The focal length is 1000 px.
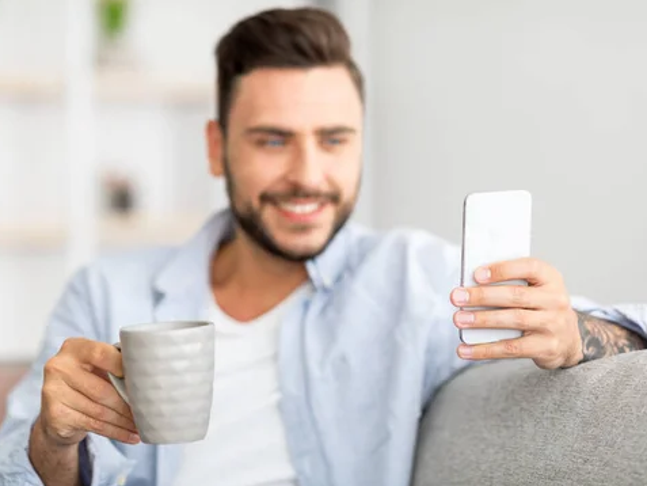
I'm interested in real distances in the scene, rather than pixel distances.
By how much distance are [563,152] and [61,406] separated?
1735 mm

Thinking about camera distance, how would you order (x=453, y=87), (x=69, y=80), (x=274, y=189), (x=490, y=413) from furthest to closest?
(x=69, y=80), (x=453, y=87), (x=274, y=189), (x=490, y=413)

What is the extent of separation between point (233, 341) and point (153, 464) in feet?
0.74

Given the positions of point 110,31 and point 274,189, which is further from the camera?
point 110,31

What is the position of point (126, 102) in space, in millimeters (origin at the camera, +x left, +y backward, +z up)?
(800, -4058, 571)

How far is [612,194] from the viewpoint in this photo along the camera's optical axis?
93.3 inches

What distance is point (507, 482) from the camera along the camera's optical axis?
113cm

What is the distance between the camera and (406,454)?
1344mm

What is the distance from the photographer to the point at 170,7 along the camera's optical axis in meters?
4.12

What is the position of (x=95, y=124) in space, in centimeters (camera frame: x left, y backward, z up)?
(92, -404, 48)

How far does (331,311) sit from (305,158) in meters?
0.23

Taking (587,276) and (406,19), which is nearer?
(587,276)

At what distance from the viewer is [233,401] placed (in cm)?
145

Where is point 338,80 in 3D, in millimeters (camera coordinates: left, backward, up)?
(-23, -1570, 255)

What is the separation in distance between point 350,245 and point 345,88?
25 centimetres

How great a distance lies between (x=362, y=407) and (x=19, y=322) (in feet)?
9.48

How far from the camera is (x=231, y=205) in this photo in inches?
64.6

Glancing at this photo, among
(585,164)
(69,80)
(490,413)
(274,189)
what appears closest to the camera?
(490,413)

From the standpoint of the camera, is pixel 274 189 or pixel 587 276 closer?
pixel 274 189

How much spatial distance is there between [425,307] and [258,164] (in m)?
0.35

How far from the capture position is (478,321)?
3.36 feet

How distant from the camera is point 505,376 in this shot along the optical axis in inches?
49.2

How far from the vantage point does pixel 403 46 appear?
355 cm
